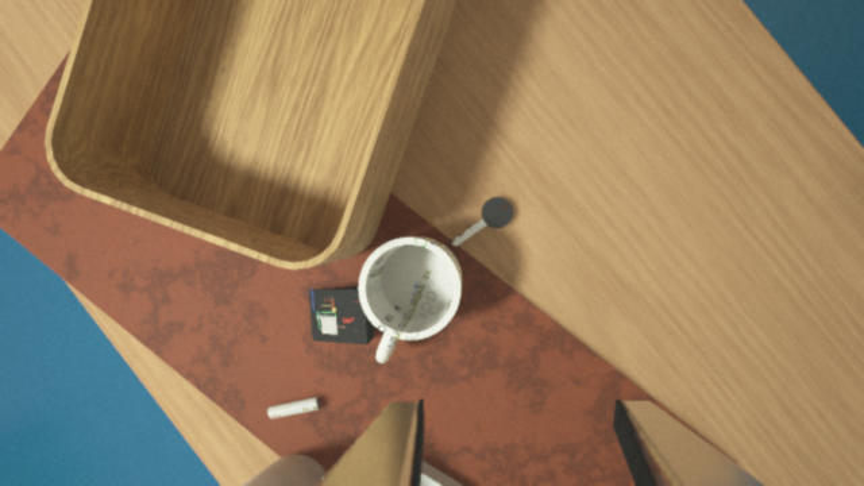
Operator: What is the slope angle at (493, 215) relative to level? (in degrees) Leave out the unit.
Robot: 0
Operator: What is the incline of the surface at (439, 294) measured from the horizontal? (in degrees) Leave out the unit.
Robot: 0
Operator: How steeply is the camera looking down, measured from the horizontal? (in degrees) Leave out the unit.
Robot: 85
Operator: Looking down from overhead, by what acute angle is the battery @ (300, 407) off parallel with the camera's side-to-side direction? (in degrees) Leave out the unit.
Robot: 13
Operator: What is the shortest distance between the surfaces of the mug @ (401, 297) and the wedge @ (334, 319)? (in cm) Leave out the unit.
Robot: 0.4
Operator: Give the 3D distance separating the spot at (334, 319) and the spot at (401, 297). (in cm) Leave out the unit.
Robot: 5.9
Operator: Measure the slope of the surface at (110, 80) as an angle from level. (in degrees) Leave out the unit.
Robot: 90
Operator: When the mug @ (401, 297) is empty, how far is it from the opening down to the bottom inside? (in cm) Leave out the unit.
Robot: 6.2
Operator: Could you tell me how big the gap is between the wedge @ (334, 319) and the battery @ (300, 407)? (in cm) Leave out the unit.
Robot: 4.8
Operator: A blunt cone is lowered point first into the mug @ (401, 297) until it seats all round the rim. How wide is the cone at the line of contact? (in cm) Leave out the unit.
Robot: 6.6
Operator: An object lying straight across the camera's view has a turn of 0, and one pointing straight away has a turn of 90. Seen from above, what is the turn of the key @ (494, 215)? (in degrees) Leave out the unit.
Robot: 44
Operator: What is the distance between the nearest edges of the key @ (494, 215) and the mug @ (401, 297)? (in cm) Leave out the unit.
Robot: 0.5
